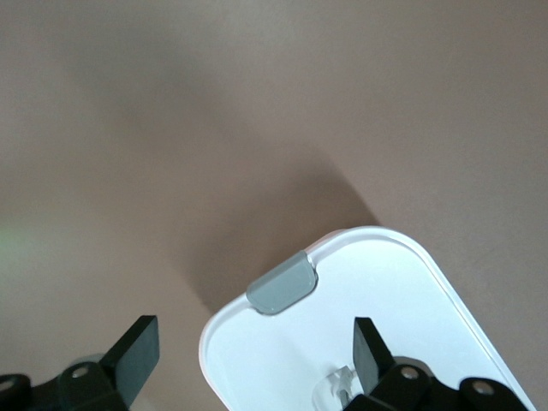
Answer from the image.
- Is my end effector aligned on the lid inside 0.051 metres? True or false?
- false
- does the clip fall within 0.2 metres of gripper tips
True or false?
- true
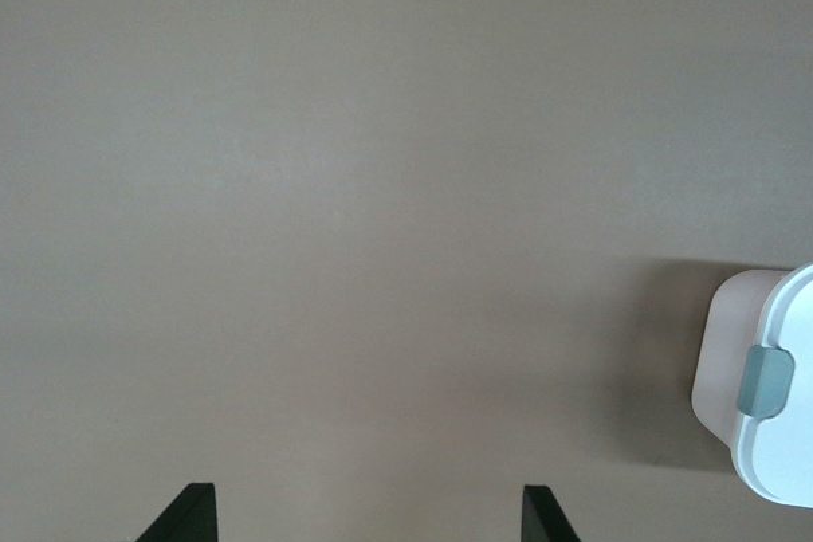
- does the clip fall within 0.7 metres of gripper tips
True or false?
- true
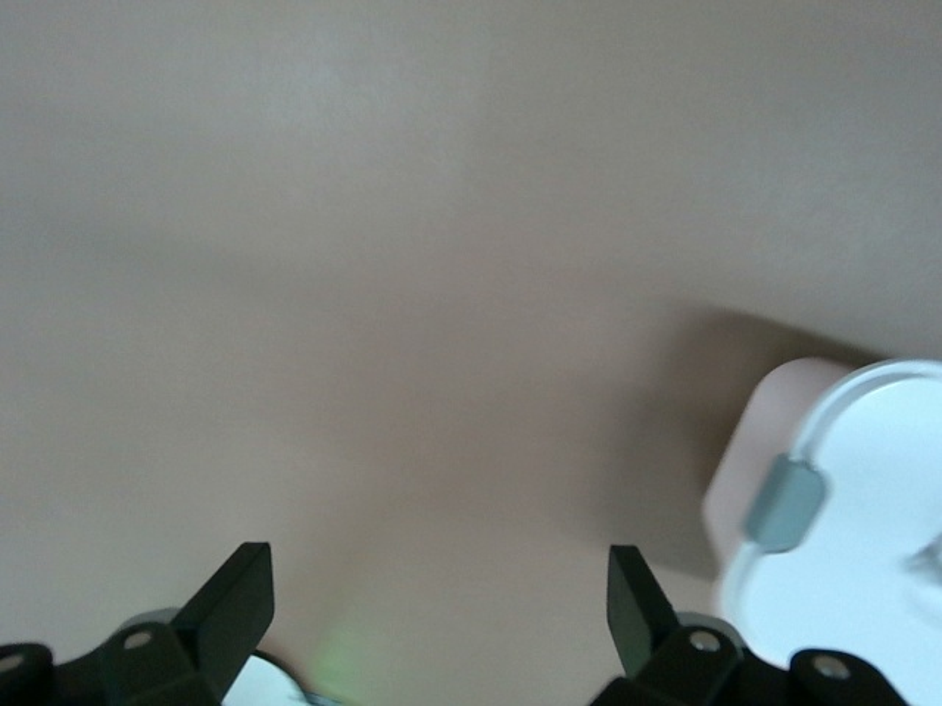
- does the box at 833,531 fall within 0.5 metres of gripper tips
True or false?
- true
